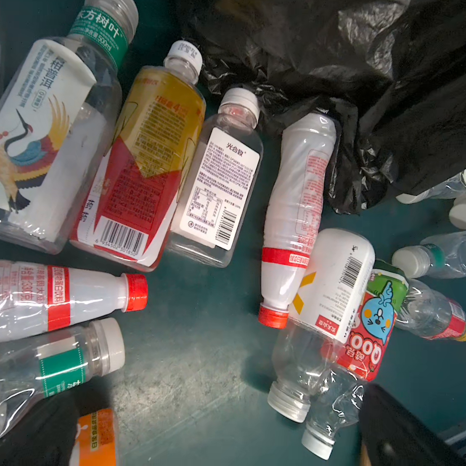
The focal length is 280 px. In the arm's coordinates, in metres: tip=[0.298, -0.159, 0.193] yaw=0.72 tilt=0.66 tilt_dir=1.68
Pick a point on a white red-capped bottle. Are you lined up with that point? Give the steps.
White red-capped bottle: pixel (309, 137)
Spot straight below the gripper: (137, 308)
Gap right in the picture ≈ 0.156 m
Gap up in the picture ≈ 0.148 m
Picture right, in the arm's axes = (cos(yaw), sin(yaw)) = (cos(0.72), sin(0.72)) = (0.752, 0.659)
Picture up, in the arm's axes = (-sin(yaw), cos(yaw)) = (-0.659, 0.752)
Move = gap right × picture right + gap up × picture up = 0.156 × (0.752, 0.659) + 0.148 × (-0.659, 0.752) = (0.020, 0.214) m
Target = tip + move = (0.298, -0.159) + (0.020, 0.214) = (0.318, 0.055) m
Length of the move = √(0.020² + 0.214²) = 0.215 m
Lined up (within 0.02 m)? 0.215 ≥ 0.02, so no
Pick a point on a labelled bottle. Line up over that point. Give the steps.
Labelled bottle: pixel (214, 198)
Spot straight below the gripper: (137, 308)
Gap right in the picture ≈ 0.062 m
Gap up in the picture ≈ 0.088 m
Picture right, in the arm's axes = (cos(yaw), sin(yaw)) = (cos(0.72), sin(0.72)) = (0.752, 0.659)
Picture up, in the arm's axes = (-sin(yaw), cos(yaw)) = (-0.659, 0.752)
Move = gap right × picture right + gap up × picture up = 0.062 × (0.752, 0.659) + 0.088 × (-0.659, 0.752) = (-0.011, 0.107) m
Target = tip + move = (0.298, -0.159) + (-0.011, 0.107) = (0.287, -0.052) m
Length of the move = √((-0.011)² + 0.107²) = 0.108 m
Lined up to begin with (within 0.02 m)? 0.108 ≥ 0.02, so no
